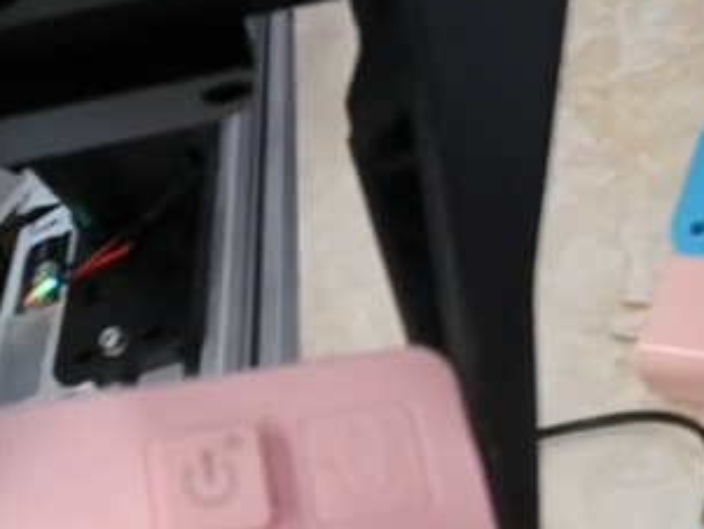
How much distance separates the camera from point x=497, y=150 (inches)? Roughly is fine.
approximately 5in
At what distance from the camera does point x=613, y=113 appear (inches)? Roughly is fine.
approximately 18in
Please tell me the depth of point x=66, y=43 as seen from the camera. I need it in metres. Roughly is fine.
approximately 0.16m
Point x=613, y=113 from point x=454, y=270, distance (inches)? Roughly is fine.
approximately 13in
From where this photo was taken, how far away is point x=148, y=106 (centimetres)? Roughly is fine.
approximately 17cm
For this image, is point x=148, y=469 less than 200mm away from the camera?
yes
